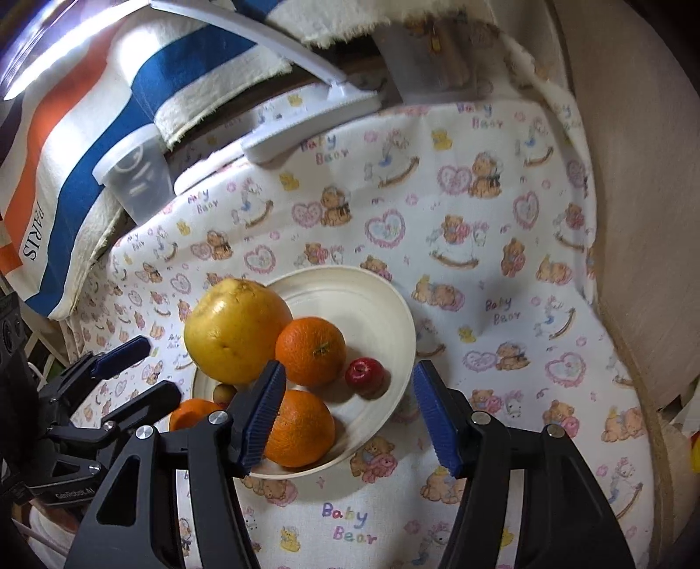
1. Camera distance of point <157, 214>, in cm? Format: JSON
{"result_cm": 24.8}
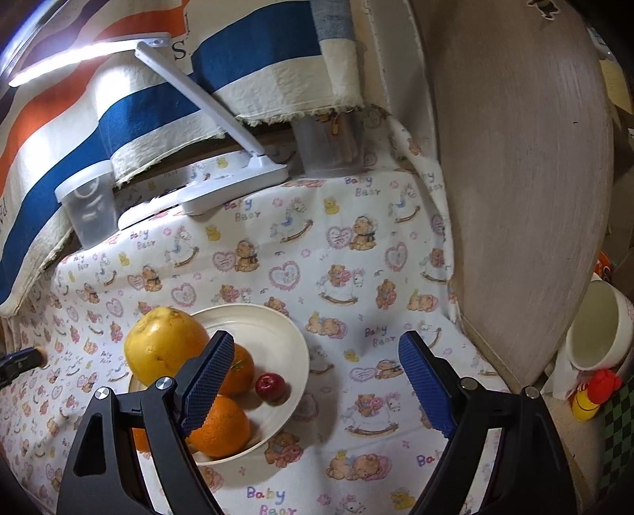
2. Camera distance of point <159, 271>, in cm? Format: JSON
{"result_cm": 25.1}
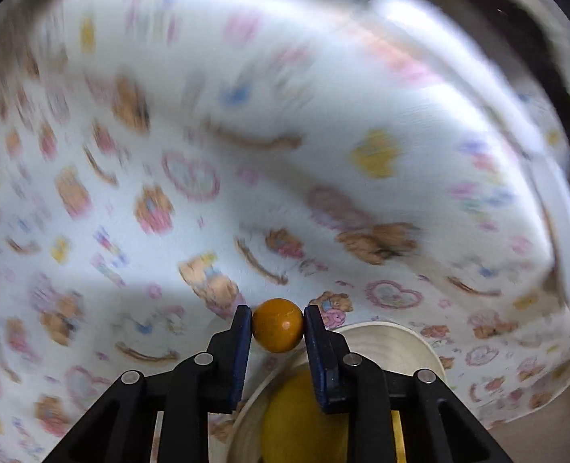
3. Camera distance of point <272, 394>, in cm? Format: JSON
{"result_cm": 11.9}
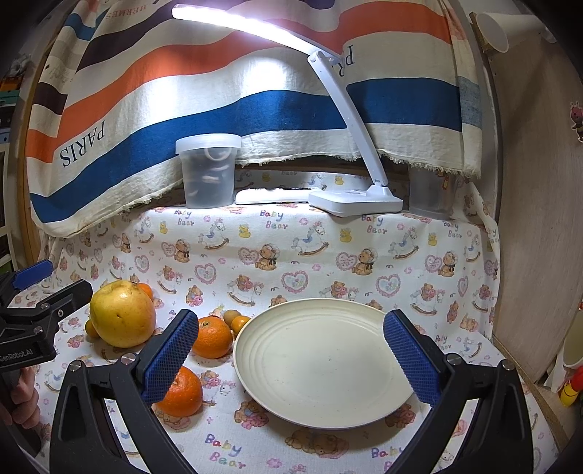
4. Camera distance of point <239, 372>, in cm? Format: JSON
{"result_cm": 17.1}
